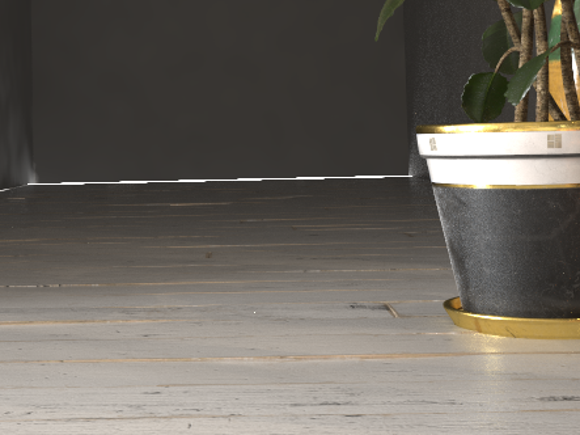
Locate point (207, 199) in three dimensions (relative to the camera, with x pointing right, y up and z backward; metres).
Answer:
(-0.39, 0.08, -5.51)

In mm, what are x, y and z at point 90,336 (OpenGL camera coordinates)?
(-292, -172, -1716)

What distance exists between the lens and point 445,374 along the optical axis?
1.43 metres

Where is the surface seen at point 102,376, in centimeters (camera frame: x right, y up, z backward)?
(-23, -19, -143)

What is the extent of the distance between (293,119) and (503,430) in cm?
706

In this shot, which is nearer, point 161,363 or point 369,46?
point 161,363

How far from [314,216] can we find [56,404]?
2.89 metres

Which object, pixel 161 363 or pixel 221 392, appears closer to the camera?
pixel 221 392

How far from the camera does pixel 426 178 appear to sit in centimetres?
744

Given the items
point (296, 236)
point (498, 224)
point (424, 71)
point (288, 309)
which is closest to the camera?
point (498, 224)

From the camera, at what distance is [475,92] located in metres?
1.87

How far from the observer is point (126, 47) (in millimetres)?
8065

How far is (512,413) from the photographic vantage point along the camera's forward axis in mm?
1218

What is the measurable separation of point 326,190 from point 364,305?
167 inches

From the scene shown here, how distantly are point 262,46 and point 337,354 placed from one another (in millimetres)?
6707

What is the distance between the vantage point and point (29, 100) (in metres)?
7.94

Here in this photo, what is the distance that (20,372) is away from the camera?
1.46 m

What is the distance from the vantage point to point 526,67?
5.45ft

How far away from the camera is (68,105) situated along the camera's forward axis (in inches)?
318

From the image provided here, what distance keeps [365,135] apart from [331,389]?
6897 millimetres

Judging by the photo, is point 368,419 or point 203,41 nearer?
point 368,419

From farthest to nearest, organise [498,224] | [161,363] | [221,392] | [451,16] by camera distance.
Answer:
[451,16] > [498,224] > [161,363] > [221,392]

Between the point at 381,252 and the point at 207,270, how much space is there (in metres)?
0.53
